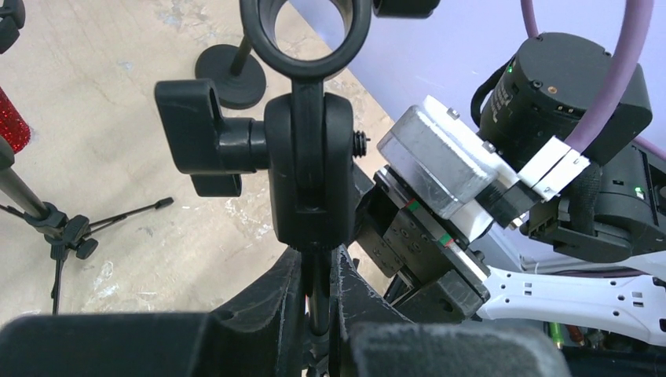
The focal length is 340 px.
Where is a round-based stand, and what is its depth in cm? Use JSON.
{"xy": [228, 64], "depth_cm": 52.3}
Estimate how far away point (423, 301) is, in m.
0.173
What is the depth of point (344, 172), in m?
0.089
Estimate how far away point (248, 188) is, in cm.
50.3
